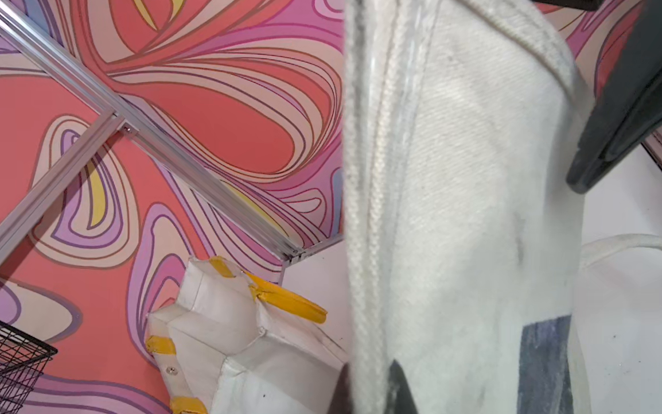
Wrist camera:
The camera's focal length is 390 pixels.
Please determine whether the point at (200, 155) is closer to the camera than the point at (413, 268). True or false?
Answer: false
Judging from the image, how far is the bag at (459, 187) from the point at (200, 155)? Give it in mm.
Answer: 781 mm
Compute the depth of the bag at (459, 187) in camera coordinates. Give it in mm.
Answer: 101 mm
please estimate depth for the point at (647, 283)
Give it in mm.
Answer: 409 mm
